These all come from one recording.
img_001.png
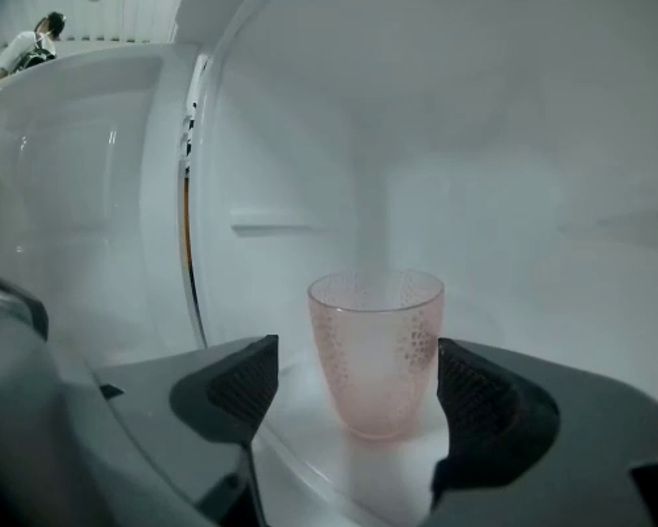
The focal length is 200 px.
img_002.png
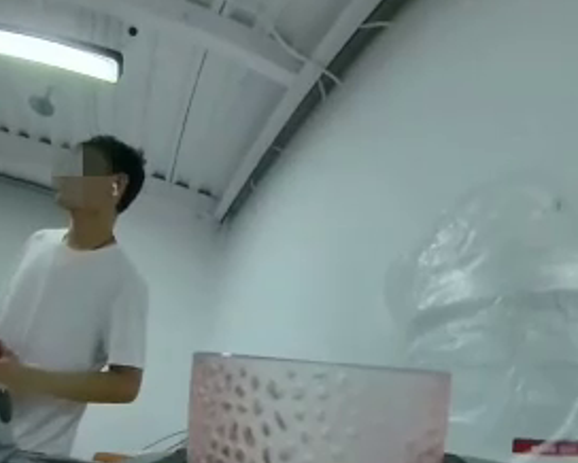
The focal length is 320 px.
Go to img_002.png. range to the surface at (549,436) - 4.3 inches
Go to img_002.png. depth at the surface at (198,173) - 109.6 inches
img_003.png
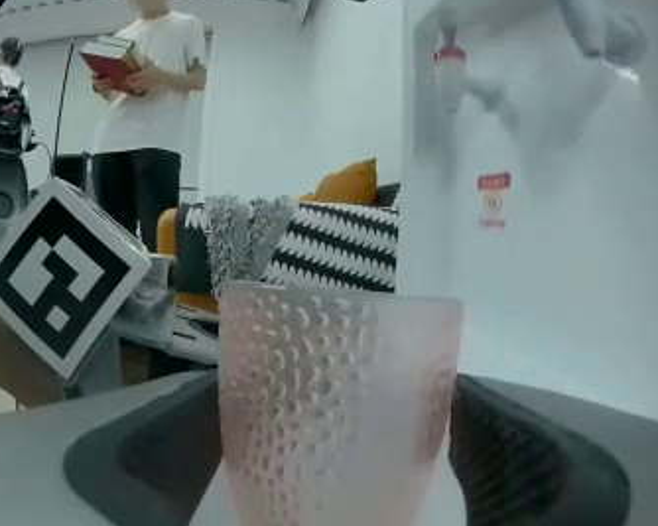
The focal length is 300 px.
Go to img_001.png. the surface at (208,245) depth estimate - 5.4 inches
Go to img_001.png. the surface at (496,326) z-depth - 5.3 inches
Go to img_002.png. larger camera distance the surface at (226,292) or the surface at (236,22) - the surface at (226,292)
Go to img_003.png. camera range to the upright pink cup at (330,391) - 2.7 inches
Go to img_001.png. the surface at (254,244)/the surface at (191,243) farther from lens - the surface at (254,244)
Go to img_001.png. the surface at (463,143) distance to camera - 5.0 inches
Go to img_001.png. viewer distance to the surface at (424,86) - 5.1 inches
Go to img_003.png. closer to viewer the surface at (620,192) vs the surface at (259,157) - the surface at (620,192)
